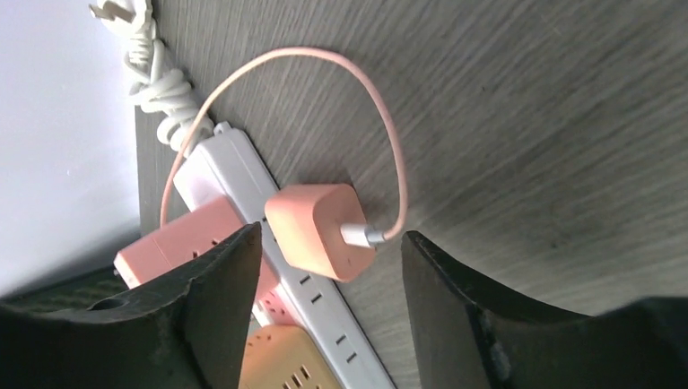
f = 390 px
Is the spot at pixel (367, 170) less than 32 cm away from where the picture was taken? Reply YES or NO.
YES
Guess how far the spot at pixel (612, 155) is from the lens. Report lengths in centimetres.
10 cm
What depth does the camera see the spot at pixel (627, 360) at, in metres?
0.04 m
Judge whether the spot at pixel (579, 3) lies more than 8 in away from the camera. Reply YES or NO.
NO
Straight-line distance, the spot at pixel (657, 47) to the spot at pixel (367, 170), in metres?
0.11 m
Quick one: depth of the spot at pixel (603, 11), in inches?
3 in
